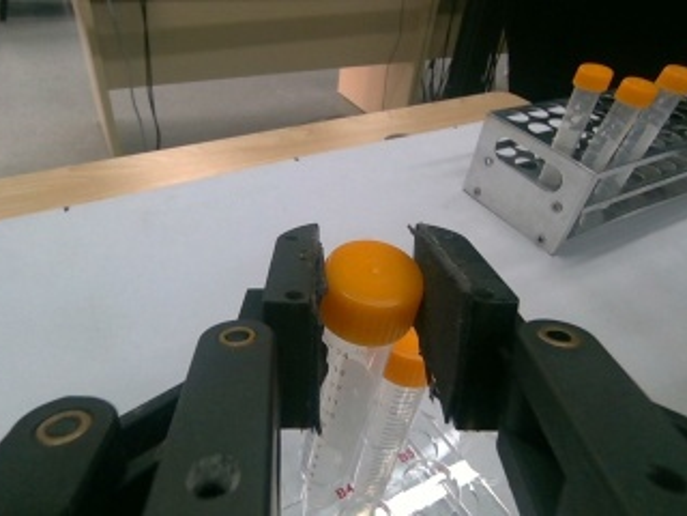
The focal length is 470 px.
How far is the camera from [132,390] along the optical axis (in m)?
0.237

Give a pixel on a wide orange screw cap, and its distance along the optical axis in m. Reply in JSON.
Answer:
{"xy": [374, 291], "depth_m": 0.098}

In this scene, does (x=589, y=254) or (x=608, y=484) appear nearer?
(x=608, y=484)

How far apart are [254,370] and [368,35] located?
1.756 meters

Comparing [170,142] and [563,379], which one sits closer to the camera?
[563,379]

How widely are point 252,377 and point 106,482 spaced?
0.071 feet

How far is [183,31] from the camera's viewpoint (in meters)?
1.362

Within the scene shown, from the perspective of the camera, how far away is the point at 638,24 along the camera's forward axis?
1076mm

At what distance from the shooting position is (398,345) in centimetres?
10.6

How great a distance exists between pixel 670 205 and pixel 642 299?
0.515 ft

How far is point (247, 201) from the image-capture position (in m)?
0.378

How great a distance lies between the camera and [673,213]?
42.8 cm

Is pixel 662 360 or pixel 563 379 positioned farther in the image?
pixel 662 360

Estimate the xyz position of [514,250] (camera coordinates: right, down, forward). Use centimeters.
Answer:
(13.0, -0.6, 36.4)

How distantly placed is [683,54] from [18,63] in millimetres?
2834

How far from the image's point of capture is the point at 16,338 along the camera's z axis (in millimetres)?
252

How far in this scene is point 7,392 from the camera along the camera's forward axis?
8.93 inches

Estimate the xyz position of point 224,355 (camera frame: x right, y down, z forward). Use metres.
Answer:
(-0.017, 0.014, 0.067)

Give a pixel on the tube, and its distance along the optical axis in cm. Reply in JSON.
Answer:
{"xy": [353, 377], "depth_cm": 10.5}
